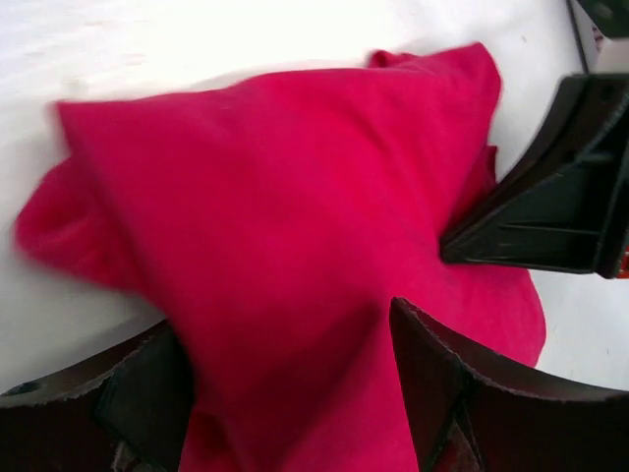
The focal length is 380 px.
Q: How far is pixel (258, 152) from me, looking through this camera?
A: 13.8 cm
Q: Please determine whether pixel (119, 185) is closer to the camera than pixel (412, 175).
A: Yes
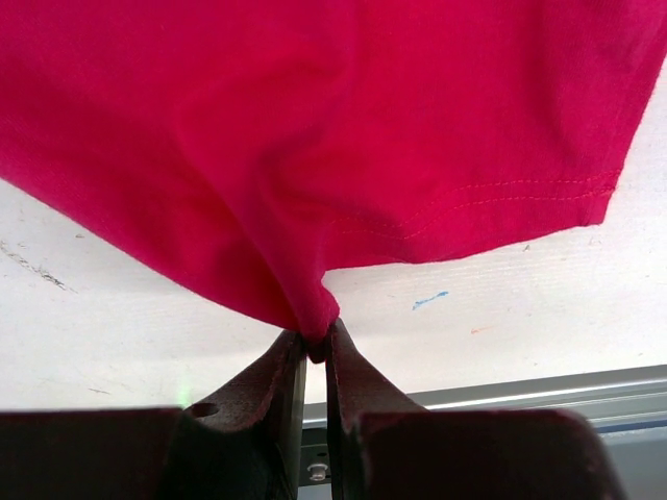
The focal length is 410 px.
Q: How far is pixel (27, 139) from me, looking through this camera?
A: 10.2 cm
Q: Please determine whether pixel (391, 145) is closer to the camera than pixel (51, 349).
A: Yes
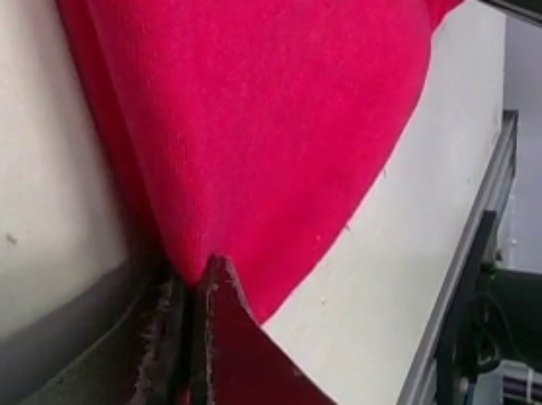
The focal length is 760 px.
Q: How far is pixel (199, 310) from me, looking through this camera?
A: 12.1 cm
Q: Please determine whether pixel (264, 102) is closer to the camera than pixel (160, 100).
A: No
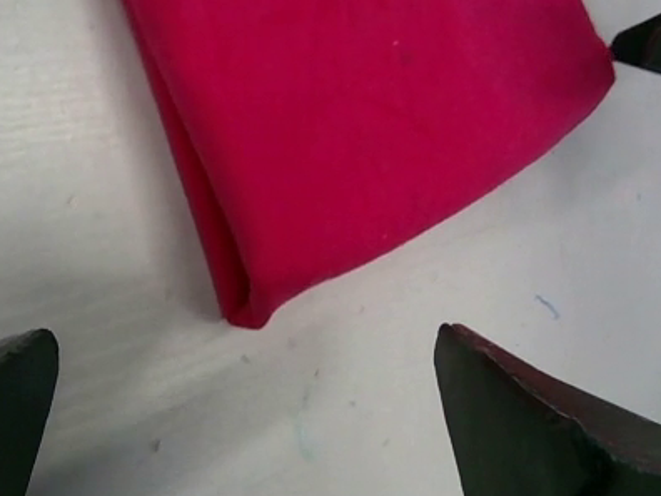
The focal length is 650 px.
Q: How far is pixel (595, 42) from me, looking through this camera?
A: 29.6 cm
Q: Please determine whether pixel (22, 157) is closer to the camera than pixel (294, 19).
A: Yes
